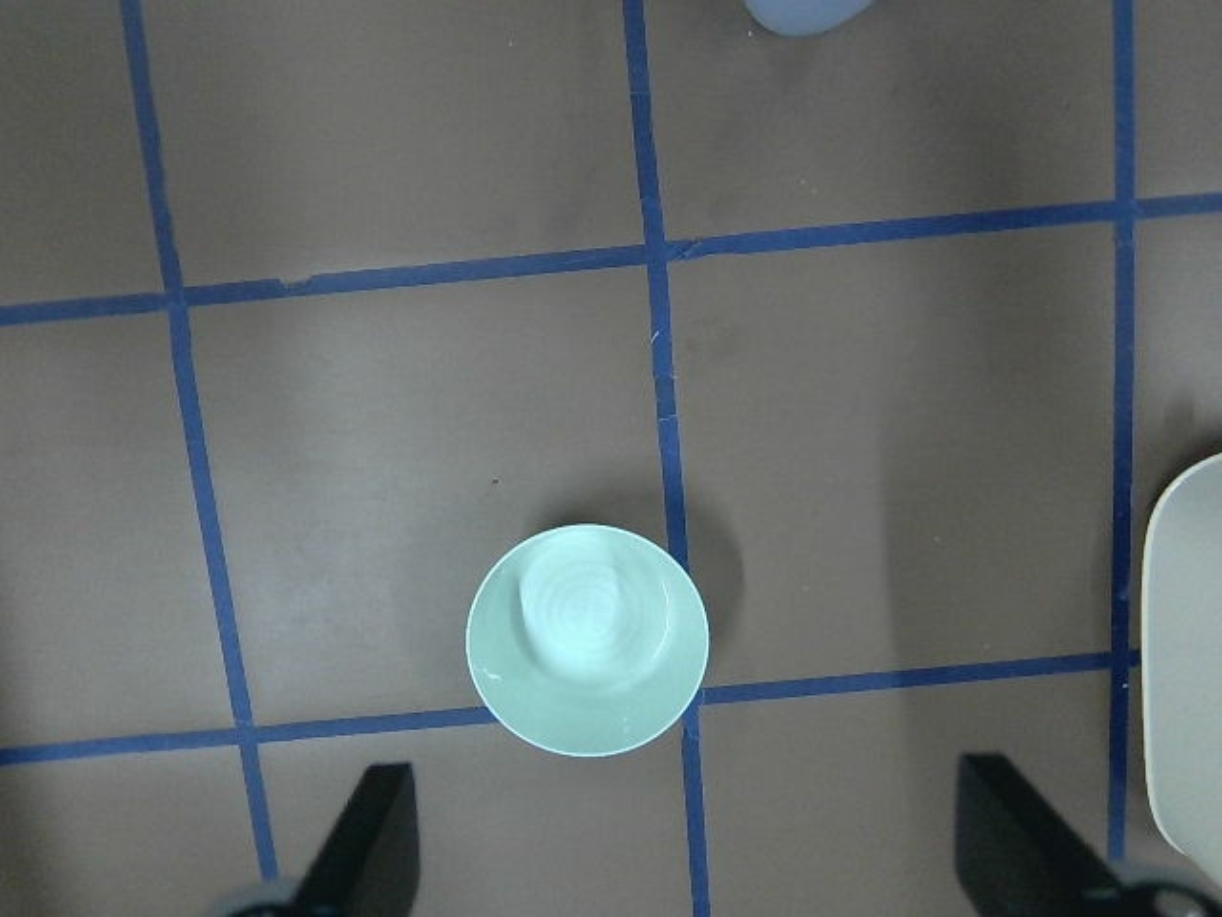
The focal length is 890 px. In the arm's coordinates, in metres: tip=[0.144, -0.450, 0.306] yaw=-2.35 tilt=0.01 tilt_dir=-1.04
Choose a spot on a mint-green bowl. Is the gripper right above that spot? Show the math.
Mint-green bowl: at (587, 625)
Spot straight below the gripper: (638, 508)
Offset right in the image ≈ -0.029 m
Offset up in the image ≈ -0.063 m
Image right, in the arm's axes = (cos(yaw), sin(yaw)) = (cos(-2.35), sin(-2.35)) = (-0.703, -0.711)
Image up, in the arm's axes = (-sin(yaw), cos(yaw)) = (0.711, -0.703)
Move = offset right * image right + offset up * image up = -0.029 * (-0.703, -0.711) + (-0.063) * (0.711, -0.703) = (-0.024, 0.065) m
New position = tip + move = (0.144, -0.450) + (-0.024, 0.065) = (0.120, -0.385) m
Distance to move = sqrt((-0.024)^2 + 0.065^2) = 0.069 m
Lined up (within 0.02 m)? 0.069 >= 0.02, so no
